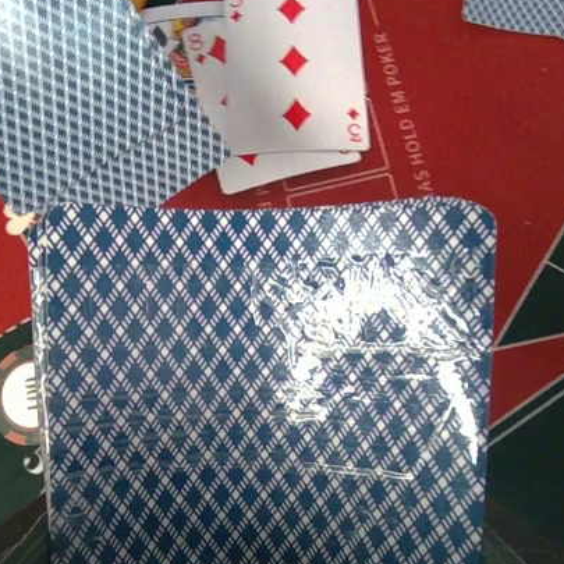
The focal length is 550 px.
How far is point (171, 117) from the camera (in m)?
0.143
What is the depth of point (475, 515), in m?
0.067
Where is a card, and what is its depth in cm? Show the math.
Position in the image: (294, 31)
Opposite edges: (227, 68), (362, 63)
Span in pixels = √((362 - 227)² + (68 - 63)²) = 135 px
Actual span ≈ 6.1 cm
Distance = focal length · actual span / span in pixels = 550 · 6.1 / 135 = 24.9 cm
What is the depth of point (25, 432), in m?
0.214
